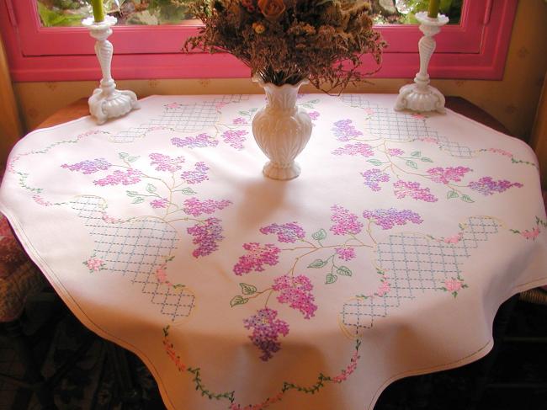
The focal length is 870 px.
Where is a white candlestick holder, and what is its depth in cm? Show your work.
Pixel: (107, 89)
Edge pixels: (99, 22), (113, 117)
Apparent size = √((113 − 99)² + (117 − 22)²) = 96 px
True size ≈ 18.6 cm
Depth = focal length × true size ÷ apparent size = 870 × 18.6 ÷ 96 = 168.6 cm
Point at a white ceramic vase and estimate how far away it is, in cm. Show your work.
Pixel: (281, 130)
Edge pixels: (280, 86), (282, 179)
Apparent size = √((282 − 280)² + (179 − 86)²) = 93 px
True size ≈ 15.5 cm
Depth = focal length × true size ÷ apparent size = 870 × 15.5 ÷ 93 = 145.0 cm
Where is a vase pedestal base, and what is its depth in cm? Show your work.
Pixel: (281, 171)
Edge pixels: (262, 170), (300, 172)
Apparent size = √((300 − 262)² + (172 − 170)²) = 38 px
True size ≈ 6.5 cm
Depth = focal length × true size ÷ apparent size = 870 × 6.5 ÷ 38 = 148.8 cm
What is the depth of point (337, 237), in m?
1.346
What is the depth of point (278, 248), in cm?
132.5
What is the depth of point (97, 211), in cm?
141.2
